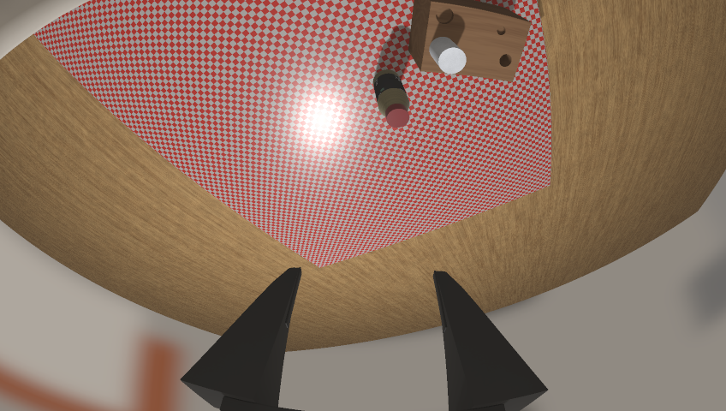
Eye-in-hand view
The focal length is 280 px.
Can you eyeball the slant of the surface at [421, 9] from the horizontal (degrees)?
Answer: Approx. 90 degrees.
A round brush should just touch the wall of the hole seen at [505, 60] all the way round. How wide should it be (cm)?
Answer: Approx. 1.9 cm.
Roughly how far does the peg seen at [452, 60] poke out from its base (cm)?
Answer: Approx. 3.9 cm.
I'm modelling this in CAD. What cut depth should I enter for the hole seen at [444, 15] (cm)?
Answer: Approx. 0.6 cm.
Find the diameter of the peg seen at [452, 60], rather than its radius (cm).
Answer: Approx. 3.3 cm.
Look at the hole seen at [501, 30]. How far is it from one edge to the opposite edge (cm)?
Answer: Approx. 1.3 cm.
